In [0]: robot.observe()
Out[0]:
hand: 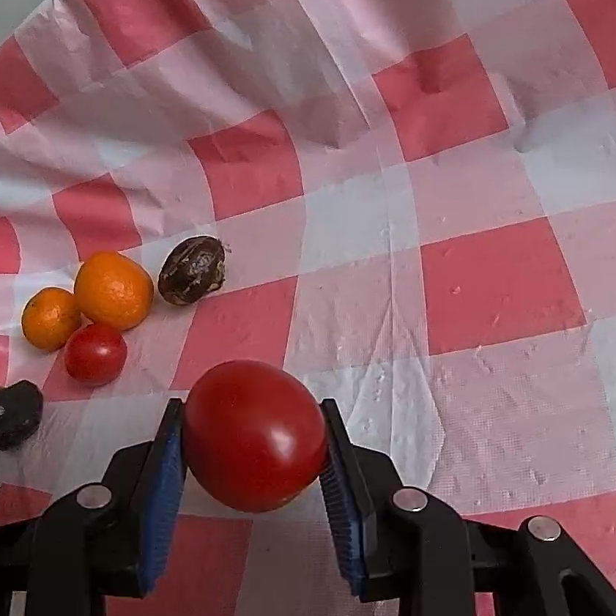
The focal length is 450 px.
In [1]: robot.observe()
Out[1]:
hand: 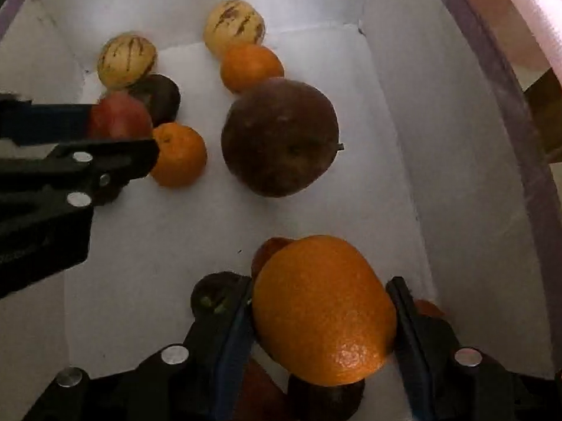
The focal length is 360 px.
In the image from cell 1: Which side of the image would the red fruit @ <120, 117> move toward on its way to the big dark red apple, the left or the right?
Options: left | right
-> right
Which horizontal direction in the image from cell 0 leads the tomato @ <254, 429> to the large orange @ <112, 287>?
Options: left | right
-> left
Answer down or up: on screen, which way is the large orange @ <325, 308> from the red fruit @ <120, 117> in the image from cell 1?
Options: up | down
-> down
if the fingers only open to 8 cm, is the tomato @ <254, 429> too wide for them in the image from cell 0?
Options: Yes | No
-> No
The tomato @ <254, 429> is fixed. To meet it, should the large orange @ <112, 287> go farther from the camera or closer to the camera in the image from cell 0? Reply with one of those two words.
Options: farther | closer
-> closer
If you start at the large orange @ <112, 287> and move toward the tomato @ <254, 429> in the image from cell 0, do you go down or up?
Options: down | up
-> down
